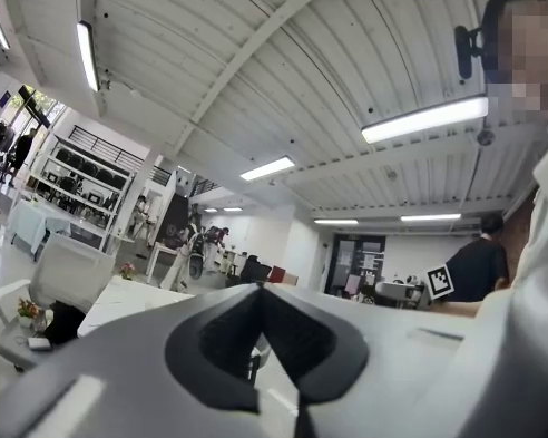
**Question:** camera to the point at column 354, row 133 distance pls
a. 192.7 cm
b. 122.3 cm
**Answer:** a

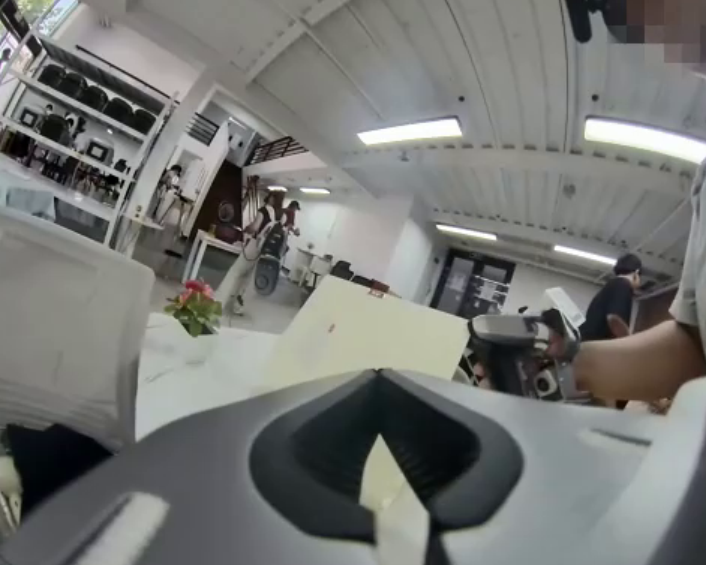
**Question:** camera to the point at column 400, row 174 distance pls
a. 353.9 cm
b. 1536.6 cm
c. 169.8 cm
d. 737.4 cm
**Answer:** a

